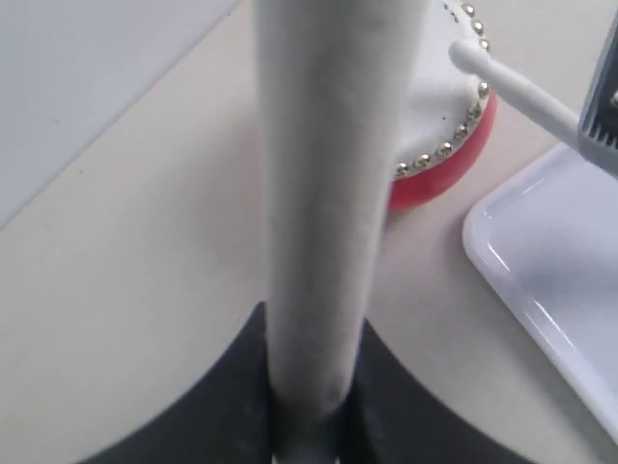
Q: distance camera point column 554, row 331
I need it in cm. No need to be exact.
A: About 31 cm.
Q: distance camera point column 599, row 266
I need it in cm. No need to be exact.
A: About 31 cm.
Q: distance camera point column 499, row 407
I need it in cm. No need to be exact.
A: About 31 cm.
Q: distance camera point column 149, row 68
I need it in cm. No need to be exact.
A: About 40 cm.
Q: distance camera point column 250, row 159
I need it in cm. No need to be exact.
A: About 38 cm.
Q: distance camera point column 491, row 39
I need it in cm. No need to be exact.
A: About 35 cm.
